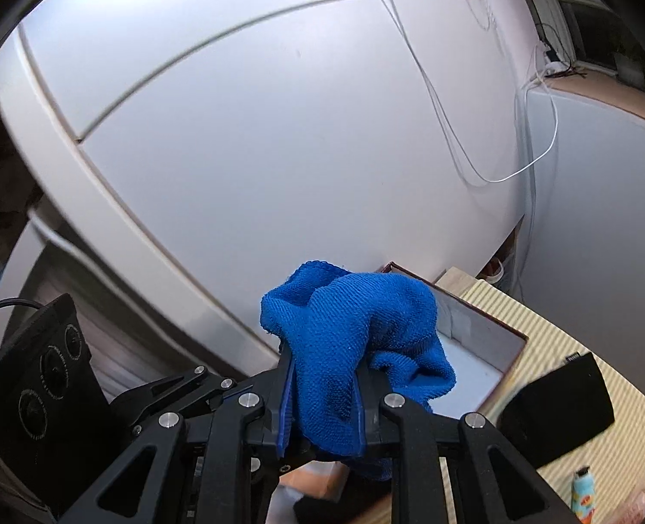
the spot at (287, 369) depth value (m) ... 0.10
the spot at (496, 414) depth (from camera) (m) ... 0.21
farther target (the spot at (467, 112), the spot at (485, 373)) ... spot at (467, 112)
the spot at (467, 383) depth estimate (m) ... 0.25
